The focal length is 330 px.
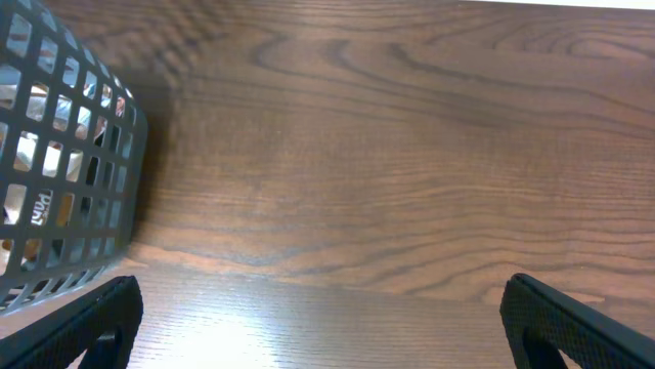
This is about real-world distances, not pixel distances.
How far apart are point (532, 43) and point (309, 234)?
0.345 metres

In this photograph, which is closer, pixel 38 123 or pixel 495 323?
pixel 38 123

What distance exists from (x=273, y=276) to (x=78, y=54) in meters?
0.269

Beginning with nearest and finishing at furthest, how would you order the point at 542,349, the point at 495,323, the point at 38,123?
1. the point at 542,349
2. the point at 38,123
3. the point at 495,323

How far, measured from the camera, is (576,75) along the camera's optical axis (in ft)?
1.252

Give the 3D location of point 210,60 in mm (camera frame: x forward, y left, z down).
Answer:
(409, 141, -150)

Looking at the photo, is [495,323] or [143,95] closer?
[495,323]

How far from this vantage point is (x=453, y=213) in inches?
14.29

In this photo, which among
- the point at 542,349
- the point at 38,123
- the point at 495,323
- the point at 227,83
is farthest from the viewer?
the point at 227,83

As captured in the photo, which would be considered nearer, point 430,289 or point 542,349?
point 542,349

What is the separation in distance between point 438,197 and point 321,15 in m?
0.262

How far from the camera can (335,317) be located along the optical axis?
0.351 metres

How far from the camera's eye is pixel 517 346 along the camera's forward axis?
0.084m

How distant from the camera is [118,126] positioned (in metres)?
0.330

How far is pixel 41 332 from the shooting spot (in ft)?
0.201

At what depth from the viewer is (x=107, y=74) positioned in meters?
0.316

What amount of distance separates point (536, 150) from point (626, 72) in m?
0.143

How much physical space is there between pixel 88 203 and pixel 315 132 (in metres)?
0.234

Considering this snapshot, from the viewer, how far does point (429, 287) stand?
352mm

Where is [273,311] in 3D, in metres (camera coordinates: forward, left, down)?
(0.355, 0.054, 0.137)

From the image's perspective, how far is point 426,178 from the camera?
1.217 feet

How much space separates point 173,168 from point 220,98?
0.100 meters

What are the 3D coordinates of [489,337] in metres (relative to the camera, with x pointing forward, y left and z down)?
(0.340, -0.171, 0.160)
